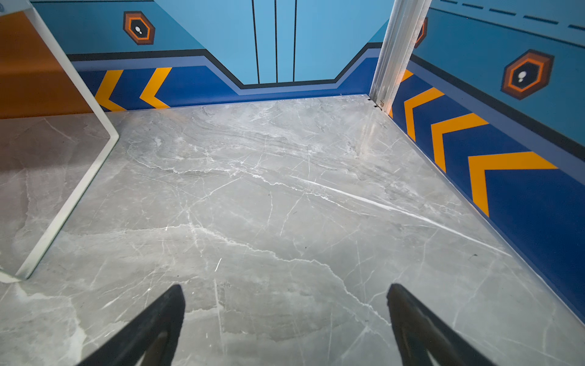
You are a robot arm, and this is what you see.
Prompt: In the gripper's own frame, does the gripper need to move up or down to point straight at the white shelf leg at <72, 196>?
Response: down

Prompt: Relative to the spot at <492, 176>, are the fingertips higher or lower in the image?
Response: lower

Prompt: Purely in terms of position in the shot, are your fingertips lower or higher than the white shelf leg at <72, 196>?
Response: lower

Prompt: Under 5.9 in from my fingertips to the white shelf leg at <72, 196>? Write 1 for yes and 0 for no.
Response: 0

